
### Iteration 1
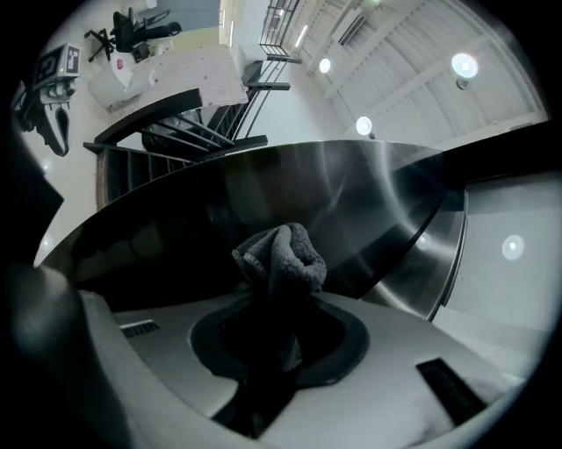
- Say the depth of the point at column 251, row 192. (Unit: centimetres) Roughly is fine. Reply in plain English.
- I'd estimate 12 centimetres.
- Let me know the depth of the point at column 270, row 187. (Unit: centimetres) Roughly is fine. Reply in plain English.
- It's roughly 13 centimetres from the lens.

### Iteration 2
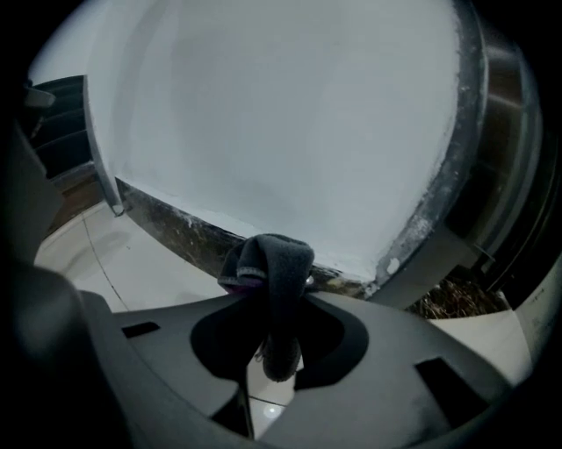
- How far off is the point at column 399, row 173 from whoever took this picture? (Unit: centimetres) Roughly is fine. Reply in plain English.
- About 9 centimetres from the camera.

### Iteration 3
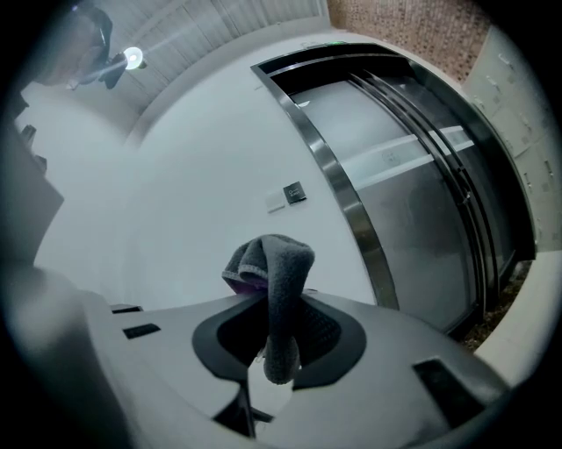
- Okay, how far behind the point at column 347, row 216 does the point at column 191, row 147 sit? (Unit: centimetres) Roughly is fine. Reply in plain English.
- Estimated 47 centimetres.
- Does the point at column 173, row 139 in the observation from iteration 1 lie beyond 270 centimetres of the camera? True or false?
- false
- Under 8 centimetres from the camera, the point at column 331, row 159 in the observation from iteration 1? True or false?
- false
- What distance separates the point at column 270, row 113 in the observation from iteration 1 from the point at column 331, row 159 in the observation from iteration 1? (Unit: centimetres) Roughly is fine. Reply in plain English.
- Looks like 429 centimetres.
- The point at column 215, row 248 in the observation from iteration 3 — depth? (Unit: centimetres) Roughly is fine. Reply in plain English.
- Looks like 65 centimetres.
